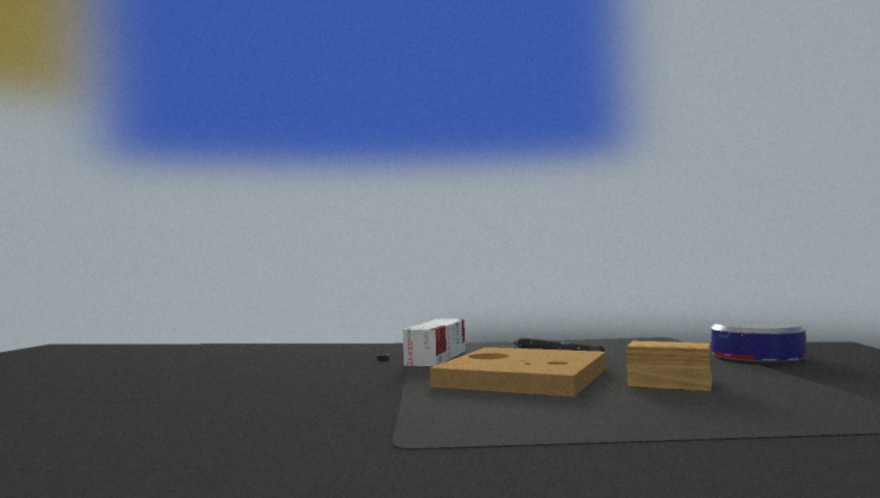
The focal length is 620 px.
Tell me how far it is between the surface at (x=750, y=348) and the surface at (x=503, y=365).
~25.1 centimeters
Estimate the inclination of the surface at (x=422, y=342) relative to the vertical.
~0°
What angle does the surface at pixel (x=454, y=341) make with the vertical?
~0°
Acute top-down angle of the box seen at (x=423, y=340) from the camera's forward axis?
~18°
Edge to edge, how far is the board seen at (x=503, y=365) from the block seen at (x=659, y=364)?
~3.2 centimeters
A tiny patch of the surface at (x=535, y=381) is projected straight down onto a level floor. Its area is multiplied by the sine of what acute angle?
~0°
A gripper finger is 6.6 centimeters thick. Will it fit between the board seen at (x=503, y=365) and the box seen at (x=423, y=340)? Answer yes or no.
No
